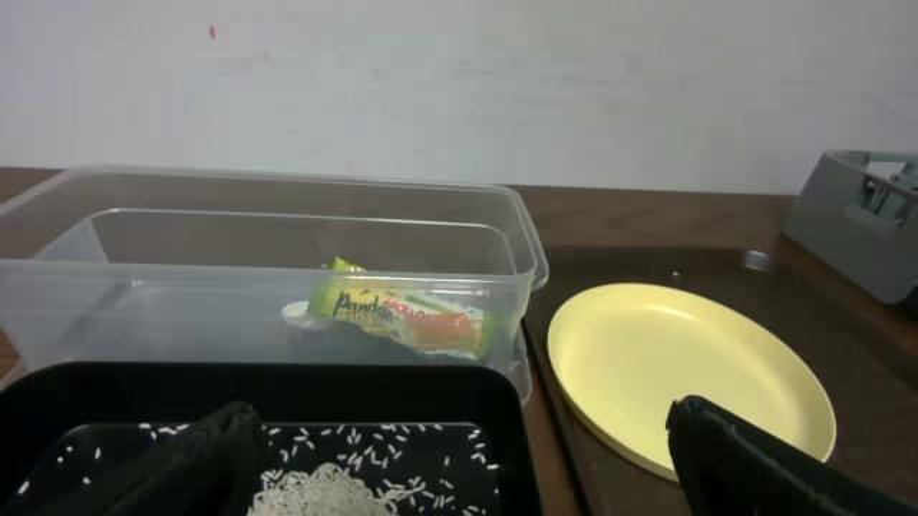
Sideways adjustment for the brown serving tray near (865, 367)?
Answer:
right 31.5 cm
Sideways adjustment for the black tray near (78, 406)?
Answer:
left 21.4 cm
How much farther forward along the tool axis is the black tray near (78, 406) than the fingertips?
Answer:
12.4 cm
Question for the scene: gripper goes 9 cm ahead in its facing direction — is the brown serving tray near (865, 367) still beyond it?
Answer:
yes
